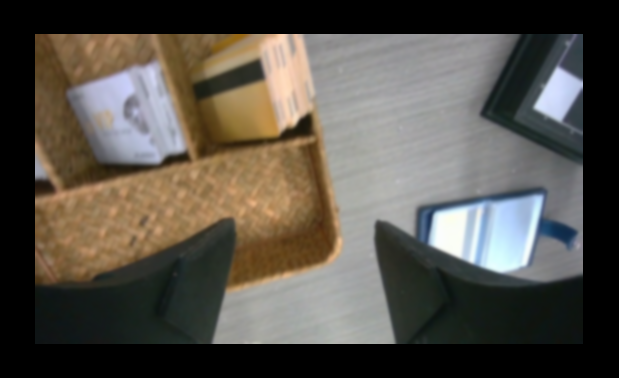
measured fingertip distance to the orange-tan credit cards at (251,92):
3.5 in.
